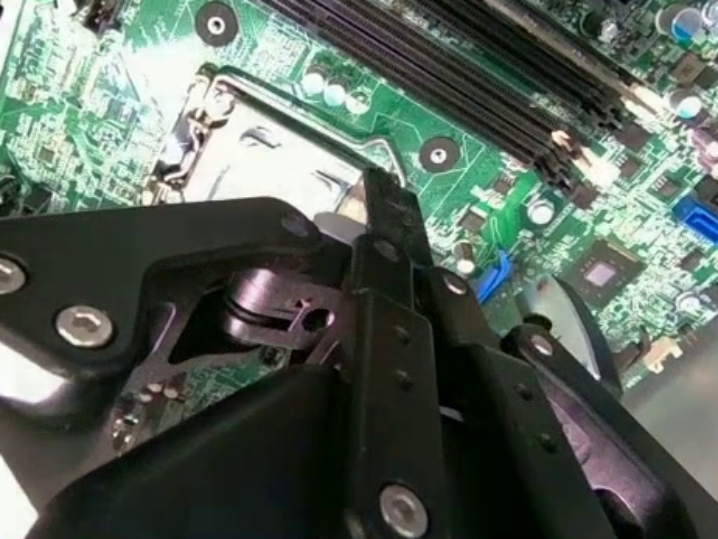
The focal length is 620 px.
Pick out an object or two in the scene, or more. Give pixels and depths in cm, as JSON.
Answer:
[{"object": "socket", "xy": [205, 121], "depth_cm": 18.0}]

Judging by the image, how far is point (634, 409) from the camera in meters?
0.243

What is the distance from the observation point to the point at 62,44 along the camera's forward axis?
170 mm

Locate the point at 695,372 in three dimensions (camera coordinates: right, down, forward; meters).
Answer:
(0.124, 0.038, 0.232)

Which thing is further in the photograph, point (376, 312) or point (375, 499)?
point (376, 312)

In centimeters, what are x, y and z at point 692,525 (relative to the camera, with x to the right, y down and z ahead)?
(4.9, 3.8, 9.3)

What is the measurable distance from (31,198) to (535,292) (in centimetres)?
16.3

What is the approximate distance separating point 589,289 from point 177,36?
156 millimetres

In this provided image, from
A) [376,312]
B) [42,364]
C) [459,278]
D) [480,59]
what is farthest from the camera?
[480,59]

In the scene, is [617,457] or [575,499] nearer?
[575,499]

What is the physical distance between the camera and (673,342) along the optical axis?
0.223 m

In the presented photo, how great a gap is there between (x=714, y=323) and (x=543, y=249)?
0.071 meters

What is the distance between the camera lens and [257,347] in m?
0.115

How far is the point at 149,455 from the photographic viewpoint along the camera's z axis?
0.066 meters

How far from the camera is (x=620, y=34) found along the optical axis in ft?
0.544

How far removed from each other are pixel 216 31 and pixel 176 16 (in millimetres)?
12

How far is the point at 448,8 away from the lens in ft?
0.524

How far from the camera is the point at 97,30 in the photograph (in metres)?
0.159
